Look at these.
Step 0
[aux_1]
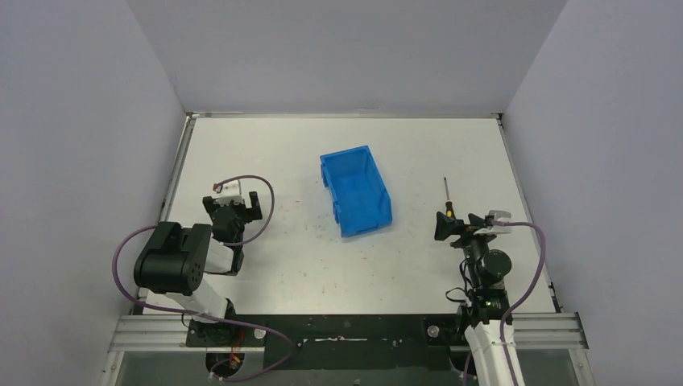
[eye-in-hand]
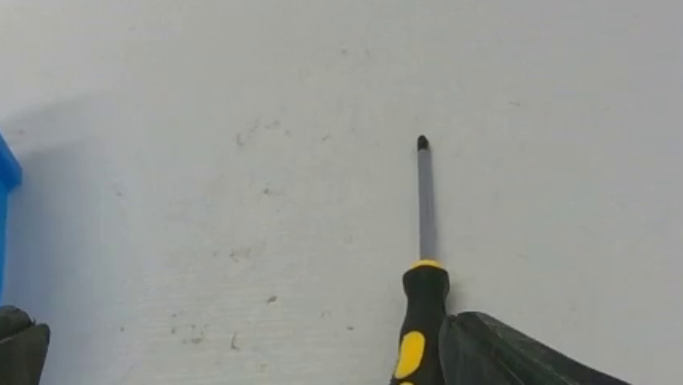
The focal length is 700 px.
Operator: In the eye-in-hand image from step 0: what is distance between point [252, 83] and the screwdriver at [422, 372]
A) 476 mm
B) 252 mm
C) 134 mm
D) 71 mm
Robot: B) 252 mm
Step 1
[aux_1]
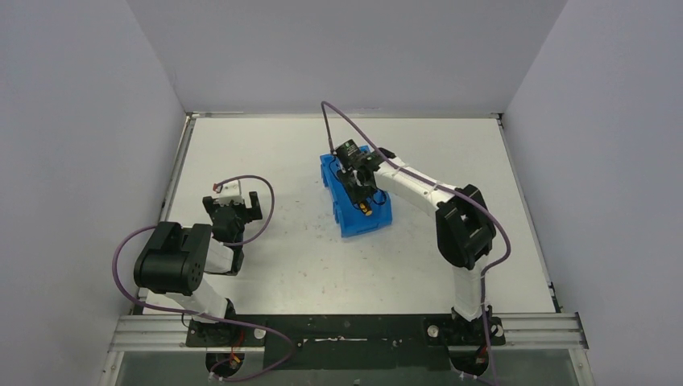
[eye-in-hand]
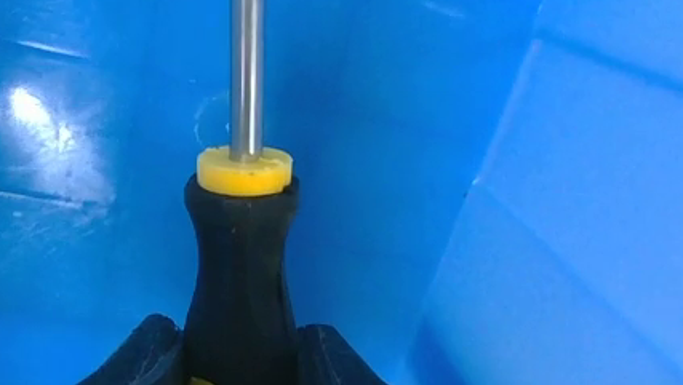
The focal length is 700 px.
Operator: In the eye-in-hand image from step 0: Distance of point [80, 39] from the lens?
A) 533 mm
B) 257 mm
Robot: A) 533 mm
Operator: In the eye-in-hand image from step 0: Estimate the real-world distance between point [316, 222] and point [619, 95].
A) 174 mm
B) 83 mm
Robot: A) 174 mm
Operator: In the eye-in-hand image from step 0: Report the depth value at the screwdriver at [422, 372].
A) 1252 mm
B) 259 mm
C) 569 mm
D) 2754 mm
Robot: B) 259 mm
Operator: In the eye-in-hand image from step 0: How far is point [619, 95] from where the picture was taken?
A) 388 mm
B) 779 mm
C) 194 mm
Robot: A) 388 mm
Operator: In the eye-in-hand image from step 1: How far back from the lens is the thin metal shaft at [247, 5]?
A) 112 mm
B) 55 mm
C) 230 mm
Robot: A) 112 mm
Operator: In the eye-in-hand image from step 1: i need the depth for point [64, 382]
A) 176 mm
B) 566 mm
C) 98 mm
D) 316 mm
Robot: A) 176 mm
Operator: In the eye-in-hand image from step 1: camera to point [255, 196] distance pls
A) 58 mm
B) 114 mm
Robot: B) 114 mm
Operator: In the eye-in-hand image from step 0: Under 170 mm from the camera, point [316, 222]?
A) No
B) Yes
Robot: A) No
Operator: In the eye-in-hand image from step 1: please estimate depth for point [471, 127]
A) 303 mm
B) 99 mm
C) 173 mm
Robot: C) 173 mm
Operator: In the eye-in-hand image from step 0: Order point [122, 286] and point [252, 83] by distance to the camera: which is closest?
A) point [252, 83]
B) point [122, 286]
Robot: B) point [122, 286]
